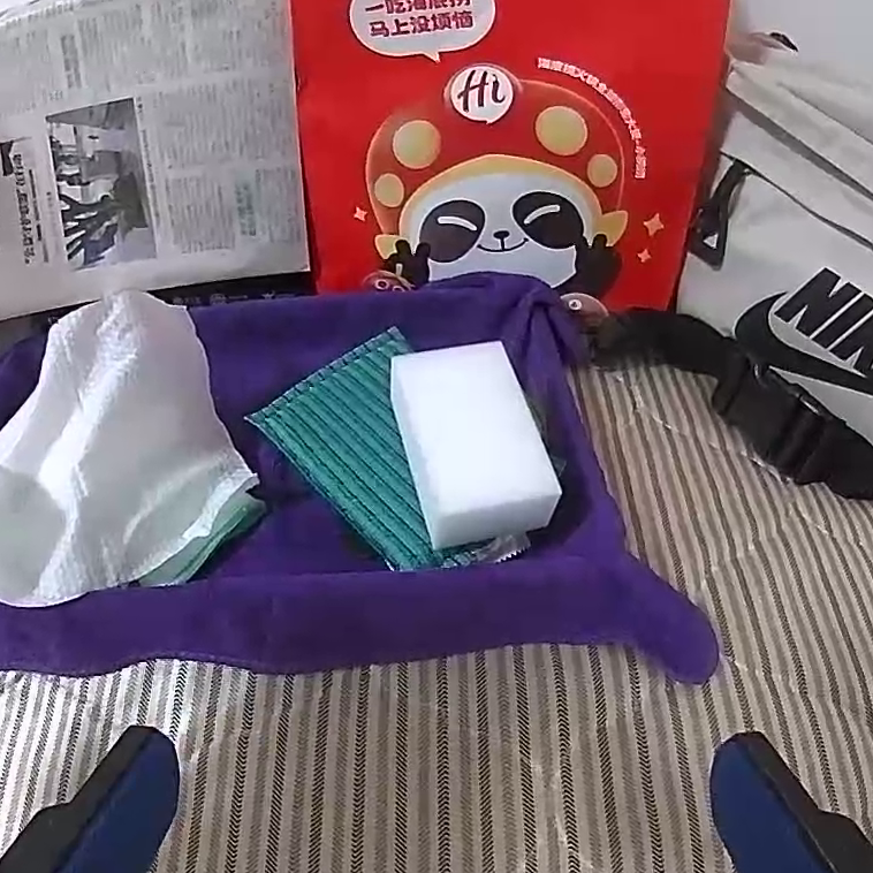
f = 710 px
### Swiping on a touchscreen showing this image from the white foam sponge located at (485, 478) straight over to the white tissue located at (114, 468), would the swipe go right or left?
left

### If the arm must stay on the far side of the white foam sponge from the white tissue, which side of the white foam sponge should it be on, right or left?
right

### When adding a border on one side to centre the purple towel located at (300, 597), which side gets the border, right or left?
left

